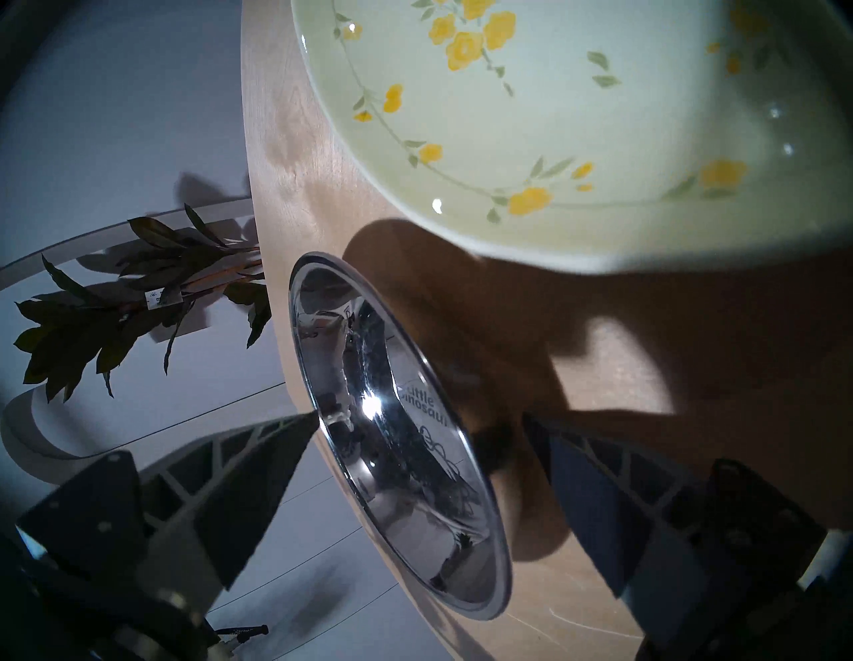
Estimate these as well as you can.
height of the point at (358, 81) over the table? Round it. Its height is 3cm.
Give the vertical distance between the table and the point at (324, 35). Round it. It's 3cm up.
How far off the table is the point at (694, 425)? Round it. It's 0cm up.
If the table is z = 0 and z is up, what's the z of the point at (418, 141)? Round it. Its height is 2cm.
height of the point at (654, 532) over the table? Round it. It's 3cm up.
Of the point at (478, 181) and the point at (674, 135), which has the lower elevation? The point at (674, 135) is lower.
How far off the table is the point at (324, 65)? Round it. Its height is 3cm.
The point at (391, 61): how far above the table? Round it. It's 2cm up.
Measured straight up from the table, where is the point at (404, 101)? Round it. Its height is 2cm.
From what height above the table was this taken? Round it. It's 8cm up.
